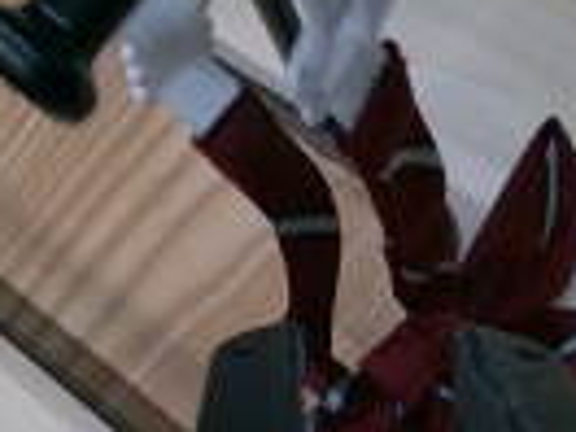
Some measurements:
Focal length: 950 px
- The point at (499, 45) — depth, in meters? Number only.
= 0.290
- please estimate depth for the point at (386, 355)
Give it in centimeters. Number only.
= 21.8
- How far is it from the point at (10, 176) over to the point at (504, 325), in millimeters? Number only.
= 156
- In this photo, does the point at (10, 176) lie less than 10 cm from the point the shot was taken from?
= no
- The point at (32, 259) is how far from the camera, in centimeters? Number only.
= 28.4
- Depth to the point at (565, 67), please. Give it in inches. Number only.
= 11.2
